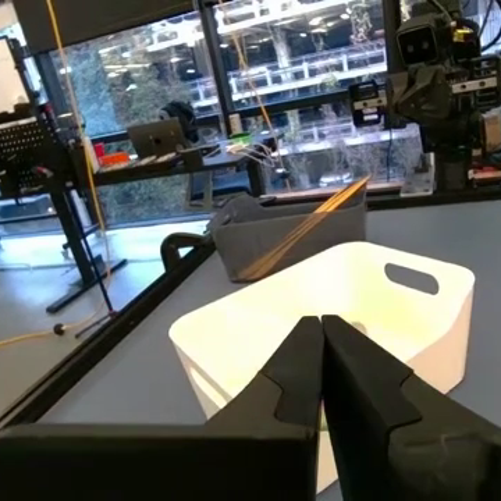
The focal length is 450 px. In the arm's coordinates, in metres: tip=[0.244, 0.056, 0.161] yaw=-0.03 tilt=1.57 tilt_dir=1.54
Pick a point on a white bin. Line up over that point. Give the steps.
White bin: at (230, 334)
Where the gripper would land: below the picture
Gap right in the picture ~ -0.068 m
Gap up in the picture ~ 0.220 m
Picture right, in the arm's axes = (cos(yaw), sin(yaw)) = (cos(-0.03), sin(-0.03)) = (1.000, -0.030)
Picture up, in the arm's axes = (-sin(yaw), cos(yaw)) = (0.030, 1.000)
Move = gap right * picture right + gap up * picture up = -0.068 * (1.000, -0.030) + 0.220 * (0.030, 1.000) = (-0.061, 0.222) m
New position = tip + move = (0.244, 0.056) + (-0.061, 0.222) = (0.183, 0.278) m
Distance to move = sqrt((-0.061)**2 + 0.222**2) = 0.230 m
Lined up before the move (within 0.02 m)? 0.230 >= 0.02, so no
